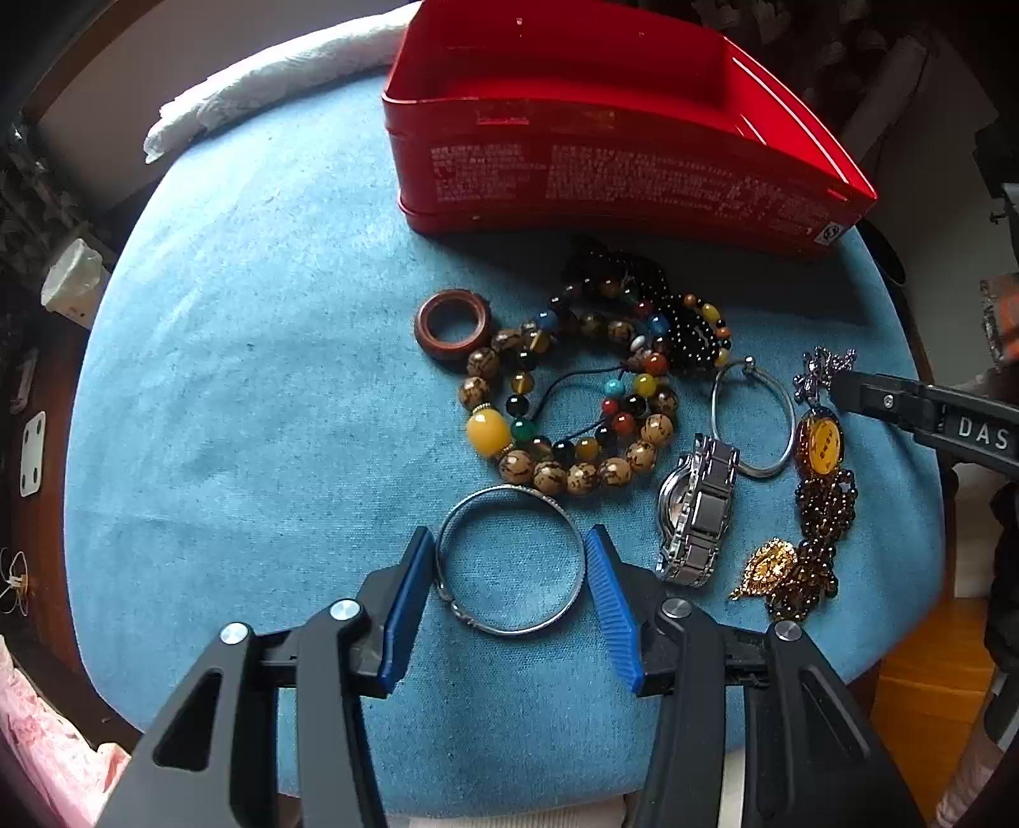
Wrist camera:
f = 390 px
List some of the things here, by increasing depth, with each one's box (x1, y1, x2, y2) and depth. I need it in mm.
silver wristwatch: [656, 434, 739, 587], 119 mm
gold pendant: [729, 538, 797, 599], 122 mm
dark bead bracelet: [562, 237, 732, 373], 134 mm
gold pendant: [794, 406, 844, 478], 135 mm
brown ring: [414, 289, 492, 360], 139 mm
multicolored bead bracelet: [458, 239, 732, 496], 140 mm

